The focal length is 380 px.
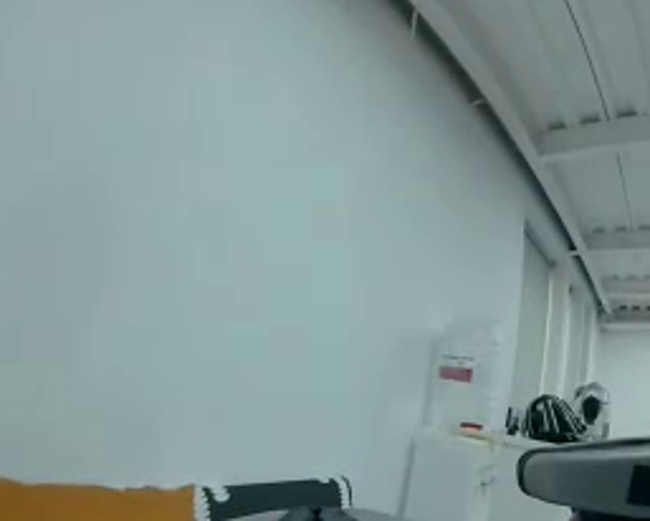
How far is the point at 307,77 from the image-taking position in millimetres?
1296

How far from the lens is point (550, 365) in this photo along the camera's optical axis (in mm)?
3614

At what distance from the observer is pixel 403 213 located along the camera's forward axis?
1605 millimetres

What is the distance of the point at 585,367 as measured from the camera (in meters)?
4.63

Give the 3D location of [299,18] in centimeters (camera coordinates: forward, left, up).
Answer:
(130.9, 8.5, 88.6)

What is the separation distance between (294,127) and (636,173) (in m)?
3.00

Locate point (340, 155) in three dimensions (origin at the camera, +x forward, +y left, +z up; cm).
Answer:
(136.8, -5.5, 37.7)

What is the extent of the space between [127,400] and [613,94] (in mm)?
2955

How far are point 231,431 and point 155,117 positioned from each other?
84.4 cm

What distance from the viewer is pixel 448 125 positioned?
200.6 centimetres

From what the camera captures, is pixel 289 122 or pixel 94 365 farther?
pixel 289 122

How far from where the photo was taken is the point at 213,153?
1013mm

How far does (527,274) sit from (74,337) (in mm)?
3395

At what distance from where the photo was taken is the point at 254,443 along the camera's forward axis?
98.4cm

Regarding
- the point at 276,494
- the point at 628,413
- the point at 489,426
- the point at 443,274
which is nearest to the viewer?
the point at 276,494

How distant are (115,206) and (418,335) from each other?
49.69 inches

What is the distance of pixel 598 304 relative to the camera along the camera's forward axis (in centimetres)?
517.5

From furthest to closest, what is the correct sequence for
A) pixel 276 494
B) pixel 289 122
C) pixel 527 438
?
pixel 527 438 → pixel 289 122 → pixel 276 494

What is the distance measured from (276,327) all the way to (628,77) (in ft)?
8.16

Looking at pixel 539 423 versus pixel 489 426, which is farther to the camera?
pixel 539 423

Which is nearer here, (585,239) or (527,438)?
(527,438)

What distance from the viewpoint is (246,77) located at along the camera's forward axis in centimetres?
111.9

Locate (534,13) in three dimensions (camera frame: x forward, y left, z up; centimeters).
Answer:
(174.4, -108.8, 132.1)
